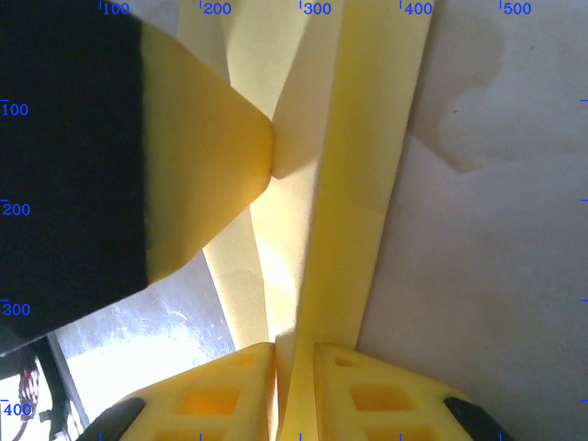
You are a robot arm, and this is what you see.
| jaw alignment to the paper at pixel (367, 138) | Right: 0.016 m; up: 0.055 m. |
